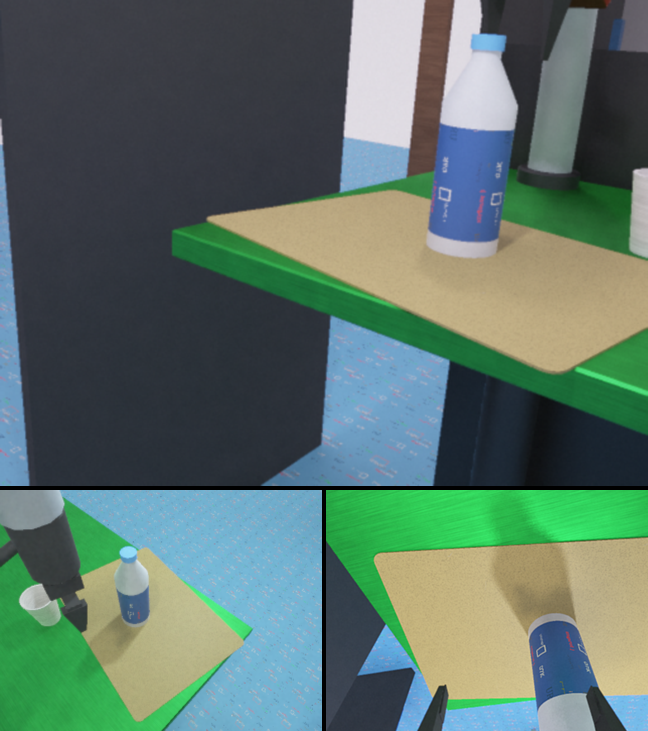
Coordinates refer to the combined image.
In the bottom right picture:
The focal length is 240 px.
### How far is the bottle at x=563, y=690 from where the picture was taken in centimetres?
22.3

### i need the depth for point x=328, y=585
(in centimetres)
62.0

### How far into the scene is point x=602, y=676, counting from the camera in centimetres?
38.8

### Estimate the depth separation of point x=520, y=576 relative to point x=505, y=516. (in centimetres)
3.8

